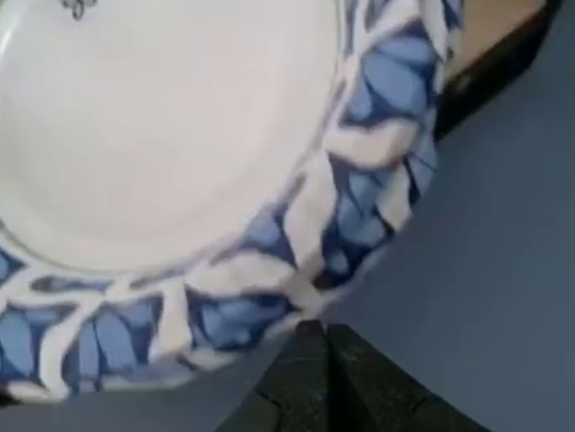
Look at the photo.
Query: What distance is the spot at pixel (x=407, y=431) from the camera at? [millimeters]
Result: About 63 millimeters.
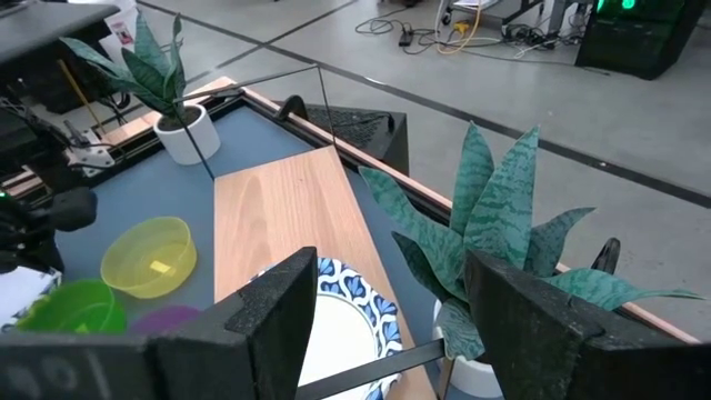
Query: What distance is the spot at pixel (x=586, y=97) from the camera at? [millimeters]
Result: About 2132 millimeters.
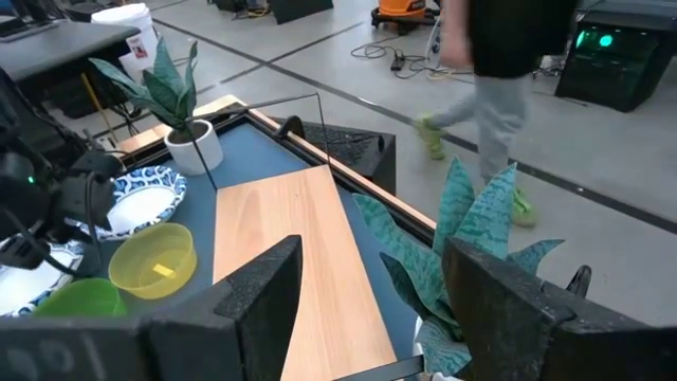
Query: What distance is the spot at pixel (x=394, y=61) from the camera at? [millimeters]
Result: About 3218 millimeters.
